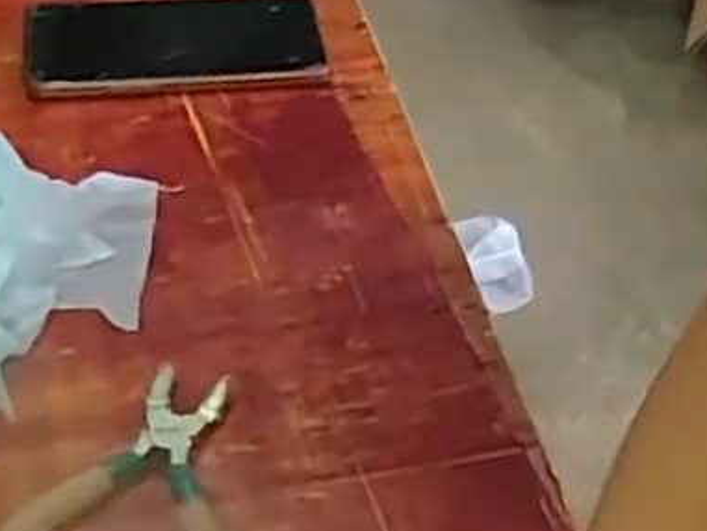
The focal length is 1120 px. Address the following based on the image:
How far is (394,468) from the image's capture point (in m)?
0.435

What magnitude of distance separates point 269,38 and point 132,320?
20.5cm

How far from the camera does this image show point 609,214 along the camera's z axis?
62.84 inches

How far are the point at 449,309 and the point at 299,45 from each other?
0.627 feet

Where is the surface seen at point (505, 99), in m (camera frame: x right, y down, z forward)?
(0.236, -0.256, 1.749)

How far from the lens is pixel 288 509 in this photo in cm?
41.9

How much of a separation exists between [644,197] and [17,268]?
131.3cm

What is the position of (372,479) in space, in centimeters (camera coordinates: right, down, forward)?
(0.7, 8.4, 43.1)

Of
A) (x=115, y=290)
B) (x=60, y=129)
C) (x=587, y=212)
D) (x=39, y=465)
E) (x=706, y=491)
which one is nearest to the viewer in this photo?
(x=706, y=491)

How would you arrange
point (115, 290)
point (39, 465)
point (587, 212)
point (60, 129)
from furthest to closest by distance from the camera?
point (587, 212) > point (60, 129) > point (115, 290) > point (39, 465)

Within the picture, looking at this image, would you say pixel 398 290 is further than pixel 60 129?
No

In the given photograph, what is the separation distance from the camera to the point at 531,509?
42.8cm

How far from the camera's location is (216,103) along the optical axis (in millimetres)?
582

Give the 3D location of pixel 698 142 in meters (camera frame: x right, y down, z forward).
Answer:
(0.536, -0.190, 1.755)

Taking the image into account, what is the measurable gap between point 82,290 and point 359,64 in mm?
214

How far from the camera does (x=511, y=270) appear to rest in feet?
4.747

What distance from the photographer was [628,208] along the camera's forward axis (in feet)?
5.294

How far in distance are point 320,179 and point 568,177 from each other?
3.780 feet

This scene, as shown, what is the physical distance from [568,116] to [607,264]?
335 millimetres

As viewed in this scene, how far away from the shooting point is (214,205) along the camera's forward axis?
533mm

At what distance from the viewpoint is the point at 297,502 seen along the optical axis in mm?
422

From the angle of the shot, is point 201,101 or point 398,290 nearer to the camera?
point 398,290

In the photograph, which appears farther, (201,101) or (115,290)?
(201,101)
